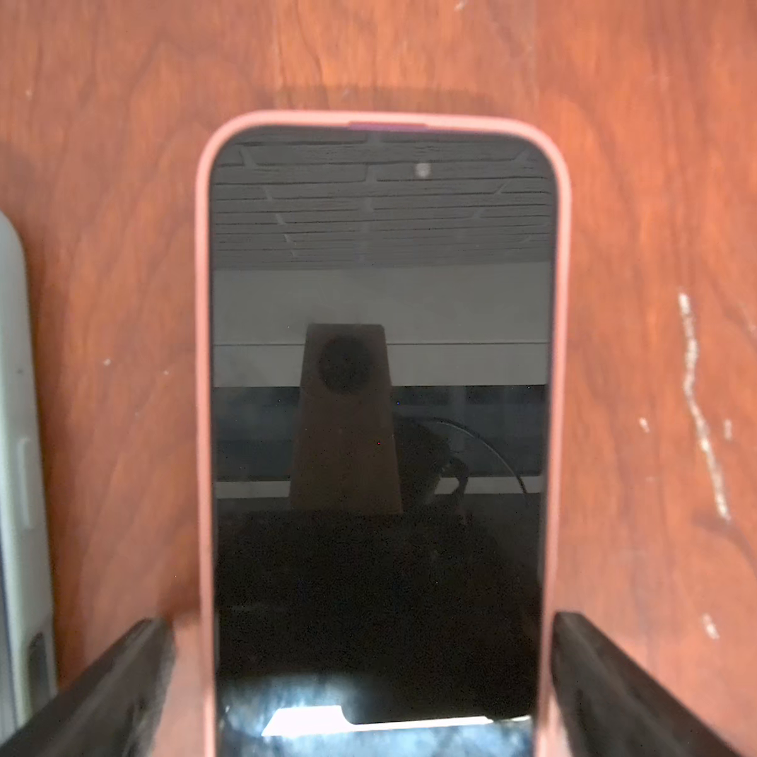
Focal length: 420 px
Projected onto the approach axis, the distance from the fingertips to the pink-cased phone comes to 4 cm.
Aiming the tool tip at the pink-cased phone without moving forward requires 1 cm to the left and 9 cm up.
